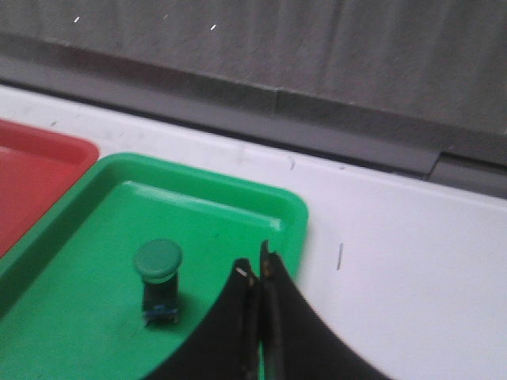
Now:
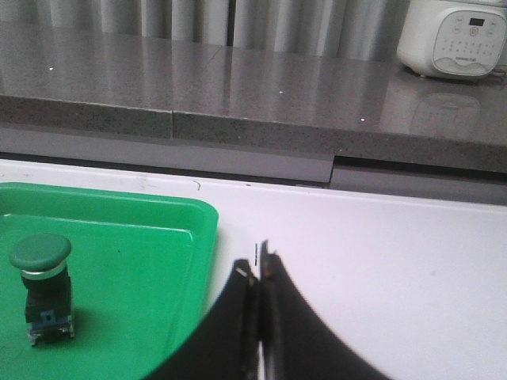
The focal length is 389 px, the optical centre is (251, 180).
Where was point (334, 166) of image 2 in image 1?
[439, 160]
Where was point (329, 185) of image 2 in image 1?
[428, 177]
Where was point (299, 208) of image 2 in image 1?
[393, 204]
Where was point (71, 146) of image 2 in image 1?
[179, 109]
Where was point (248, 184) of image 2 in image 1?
[343, 167]
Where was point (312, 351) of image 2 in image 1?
on the gripper
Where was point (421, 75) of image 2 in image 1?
out of view
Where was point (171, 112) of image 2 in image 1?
[276, 90]
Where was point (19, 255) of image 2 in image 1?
[141, 261]
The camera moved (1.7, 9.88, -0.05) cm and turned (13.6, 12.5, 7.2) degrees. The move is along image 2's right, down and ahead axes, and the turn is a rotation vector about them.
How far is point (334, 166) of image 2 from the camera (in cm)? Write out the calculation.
Match in image 1: (439, 160)
Lens distortion: small
Without the rotation = (439, 160) rotated by (-13.6, -12.5, -7.2) degrees = (346, 234)
Disparity in y = 234 - 166 = 68 px
Pixels from centre = 234 - 180 = 54 px
Depth = (focal length · move down - pixels from centre · move ahead) / disparity = (389 · 9.88 - 54 · (-0.05)) / 68 = (3843.32 - (-2.7)) / 68 = 3846.02 / 68 = 56.6 cm
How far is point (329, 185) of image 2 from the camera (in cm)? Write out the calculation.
Match in image 1: (428, 177)
Lens distortion: small
Without the rotation = (428, 177) rotated by (-13.6, -12.5, -7.2) degrees = (340, 252)
Disparity in y = 252 - 185 = 67 px
Pixels from centre = 252 - 180 = 72 px
Depth = (focal length · move down - pixels from centre · move ahead) / disparity = (389 · 9.88 - 72 · (-0.05)) / 67 = (3843.32 - (-3.6)) / 67 = 3846.92 / 67 = 57.4 cm
